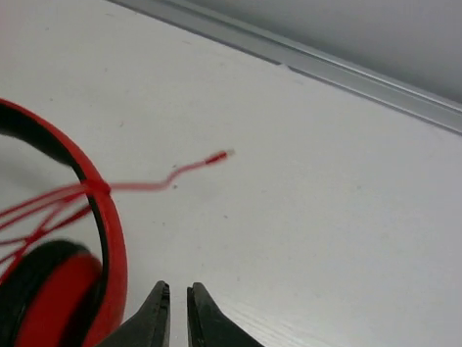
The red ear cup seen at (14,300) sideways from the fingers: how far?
Best guess: 76 mm left.
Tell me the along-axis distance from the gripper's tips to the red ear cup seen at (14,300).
Close to 16 mm.
